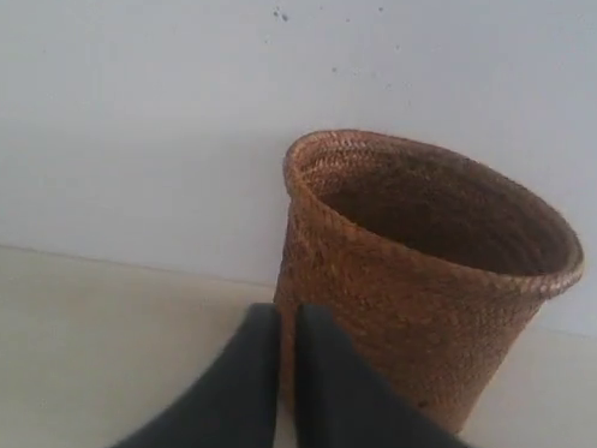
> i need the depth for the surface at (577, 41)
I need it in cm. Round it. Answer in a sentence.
The surface at (577, 41) has a depth from the camera of 59 cm.
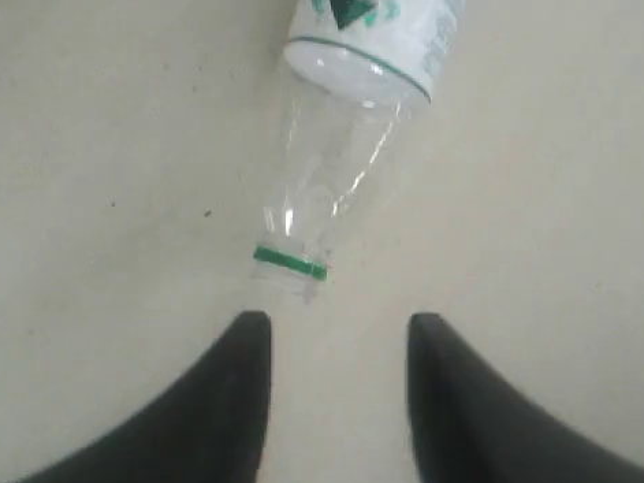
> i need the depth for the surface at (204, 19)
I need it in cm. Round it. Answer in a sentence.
The surface at (204, 19) has a depth from the camera of 31 cm.
